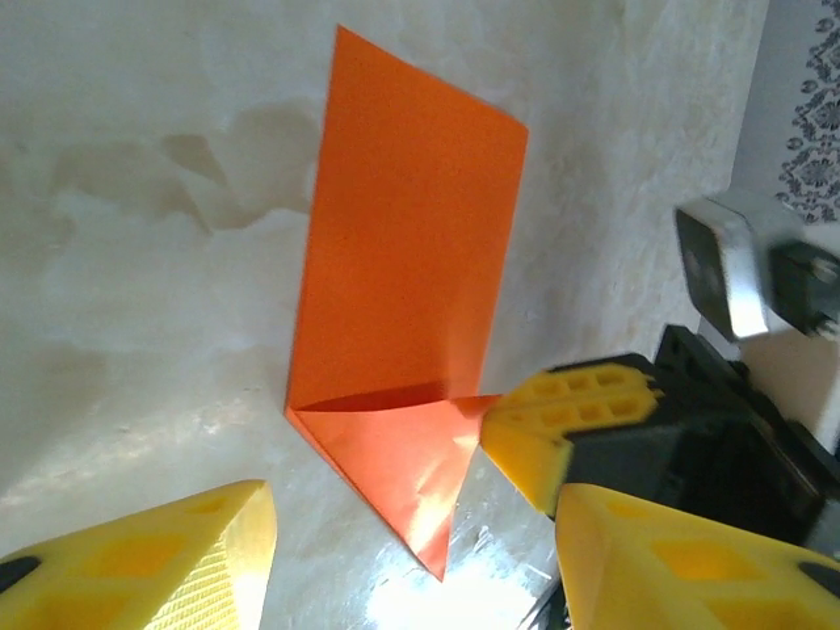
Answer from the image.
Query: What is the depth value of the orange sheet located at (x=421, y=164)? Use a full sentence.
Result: From where the picture was taken, the orange sheet is about 16.1 cm away.
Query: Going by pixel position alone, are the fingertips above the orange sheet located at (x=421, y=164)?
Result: No.
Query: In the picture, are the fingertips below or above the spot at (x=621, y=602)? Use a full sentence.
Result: The fingertips appear above the spot at (x=621, y=602) in the picture.
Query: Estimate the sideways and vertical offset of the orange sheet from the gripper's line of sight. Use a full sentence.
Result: Lining up the fingers on the orange sheet means moving them 0.2 cm to the right and 4.5 cm up.
